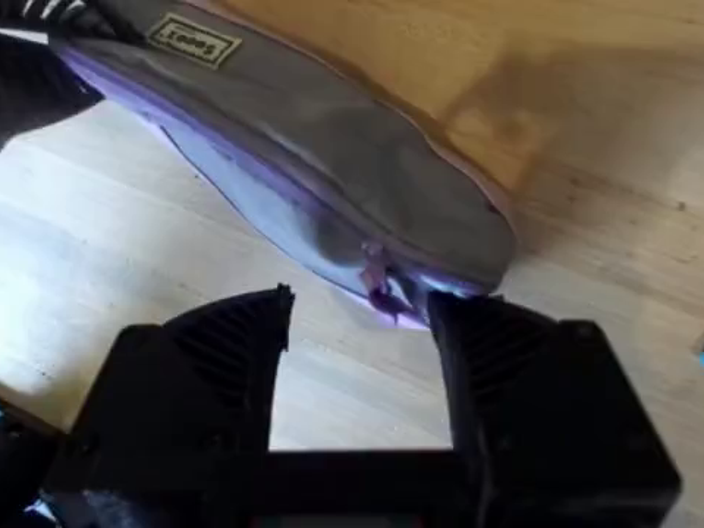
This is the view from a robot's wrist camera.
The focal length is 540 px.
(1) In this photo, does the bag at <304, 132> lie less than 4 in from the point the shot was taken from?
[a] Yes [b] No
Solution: [b] No
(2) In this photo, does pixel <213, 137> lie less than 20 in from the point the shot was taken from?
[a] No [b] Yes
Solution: [b] Yes
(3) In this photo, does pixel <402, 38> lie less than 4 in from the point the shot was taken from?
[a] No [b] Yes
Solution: [a] No
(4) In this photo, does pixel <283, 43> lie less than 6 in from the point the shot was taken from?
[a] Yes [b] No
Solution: [b] No
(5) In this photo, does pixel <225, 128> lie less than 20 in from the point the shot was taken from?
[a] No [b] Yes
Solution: [b] Yes
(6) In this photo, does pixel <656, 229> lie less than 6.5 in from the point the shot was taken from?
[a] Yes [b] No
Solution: [b] No
